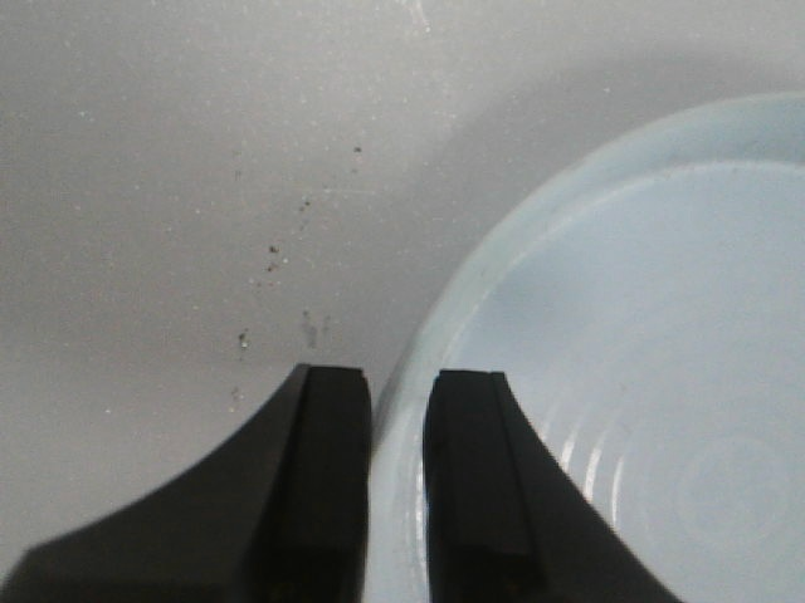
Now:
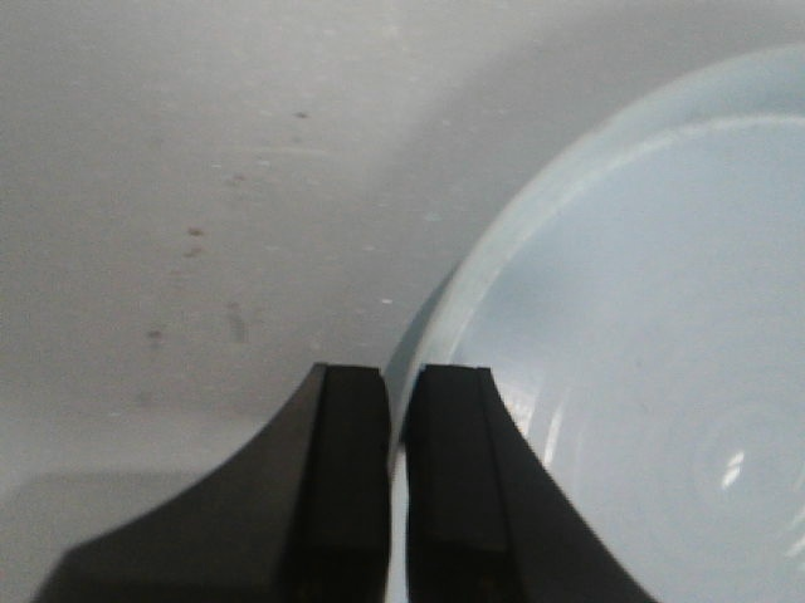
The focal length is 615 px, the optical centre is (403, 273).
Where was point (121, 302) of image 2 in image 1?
[210, 310]
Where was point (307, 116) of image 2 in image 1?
[362, 149]
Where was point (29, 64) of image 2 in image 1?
[137, 116]
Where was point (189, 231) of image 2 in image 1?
[265, 249]
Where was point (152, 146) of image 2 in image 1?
[236, 179]
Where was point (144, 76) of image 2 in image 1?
[228, 121]
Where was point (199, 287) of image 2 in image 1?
[274, 296]
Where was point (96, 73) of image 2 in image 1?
[190, 121]
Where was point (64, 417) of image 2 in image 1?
[164, 409]
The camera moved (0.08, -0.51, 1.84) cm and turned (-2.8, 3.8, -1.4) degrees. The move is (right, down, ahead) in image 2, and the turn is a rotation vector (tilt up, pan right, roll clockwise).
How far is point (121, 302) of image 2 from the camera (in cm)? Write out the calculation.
In image 1: (210, 310)
Lens distortion: small
Without the rotation = (210, 310) rotated by (2.8, -3.8, 1.4) degrees = (164, 275)
Shift in x = 164 − 121 = 43 px
Pixels from centre = 164 − 403 = -239 px
Depth = (focal length × move right − pixels from centre × move ahead) ÷ shift = (615 × 0.08 − (-239) × 1.84) ÷ 43 = (49.2 − (-439.76)) ÷ 43 = 488.96 ÷ 43 = 11.4 cm
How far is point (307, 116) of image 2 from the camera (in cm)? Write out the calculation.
In image 1: (362, 149)
Lens distortion: small
Without the rotation = (362, 149) rotated by (2.8, -3.8, 1.4) degrees = (324, 115)
Shift in x = 324 − 307 = 17 px
Pixels from centre = 324 − 403 = -79 px
Depth = (focal length × move right − pixels from centre × move ahead) ÷ shift = (615 × 0.08 − (-79) × 1.84) ÷ 17 = (49.2 − (-145.36)) ÷ 17 = 194.56 ÷ 17 = 11.4 cm
